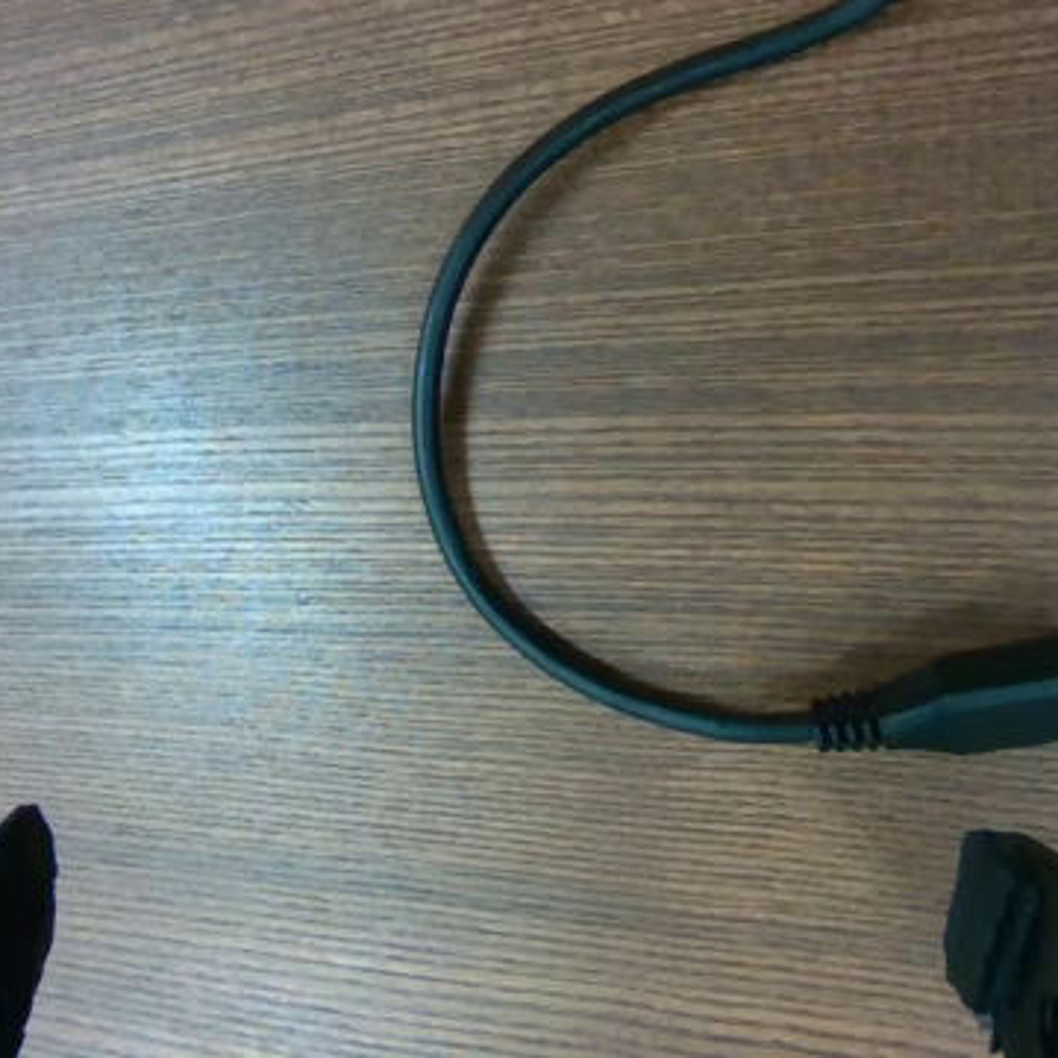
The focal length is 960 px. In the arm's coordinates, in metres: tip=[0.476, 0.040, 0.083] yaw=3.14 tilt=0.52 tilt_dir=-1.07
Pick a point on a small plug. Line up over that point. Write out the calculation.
Small plug: at (991, 700)
Going straight down, the gripper lands at: (644, 720)
Error right in the picture ≈ 0.059 m
Error up in the picture ≈ 0.008 m
Picture right, in the arm's axes = (cos(yaw), sin(yaw)) = (cos(3.14), sin(3.14)) = (-1.000, 0.002)
Picture up, in the arm's axes = (-sin(yaw), cos(yaw)) = (-0.002, -1.000)
Move = error right × picture right + error up × picture up = 0.059 × (-1.000, 0.002) + 0.008 × (-0.002, -1.000) = (-0.059, -0.008) m
Target = tip + move = (0.476, 0.040) + (-0.059, -0.008) = (0.417, 0.032) m
Length of the move = √((-0.059)² + (-0.008)²) = 0.060 m
Lined up before the move (within 0.02 m)? 0.060 ≥ 0.02, so no
